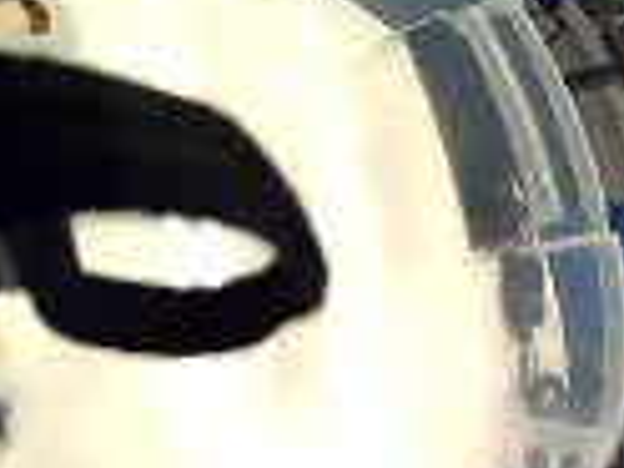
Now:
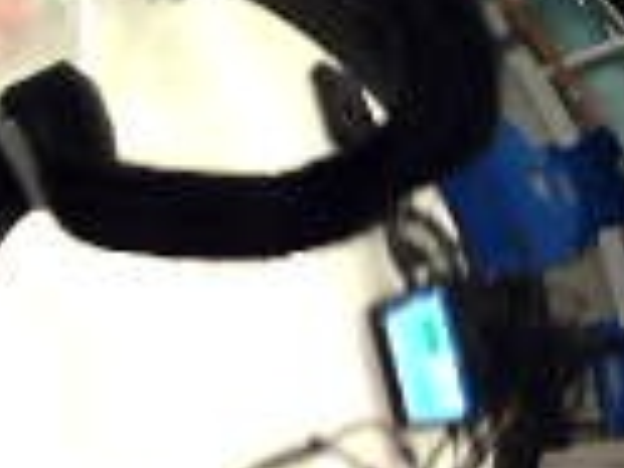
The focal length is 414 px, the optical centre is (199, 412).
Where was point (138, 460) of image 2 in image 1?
out of view
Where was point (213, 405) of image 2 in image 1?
out of view
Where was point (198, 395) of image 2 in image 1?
out of view
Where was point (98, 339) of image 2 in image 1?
out of view
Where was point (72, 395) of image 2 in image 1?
out of view
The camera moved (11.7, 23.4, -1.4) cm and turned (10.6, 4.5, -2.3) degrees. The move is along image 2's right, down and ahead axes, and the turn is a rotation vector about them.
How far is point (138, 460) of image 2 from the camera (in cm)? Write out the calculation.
In image 1: out of view, so can't triangulate
Depth ≈ 26.8 cm
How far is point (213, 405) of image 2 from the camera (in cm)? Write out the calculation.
In image 1: out of view, so can't triangulate
Depth ≈ 29.8 cm
